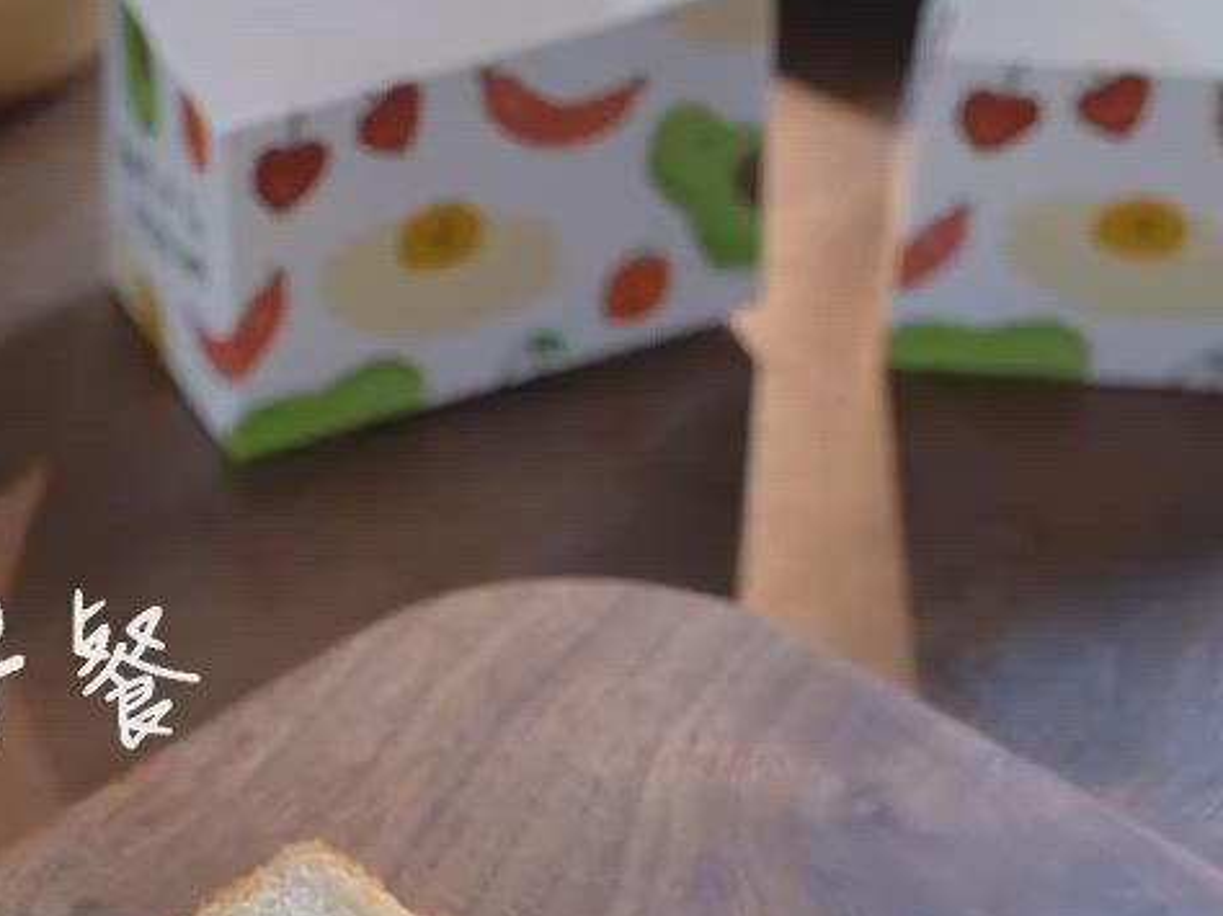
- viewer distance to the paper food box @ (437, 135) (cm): 58.0
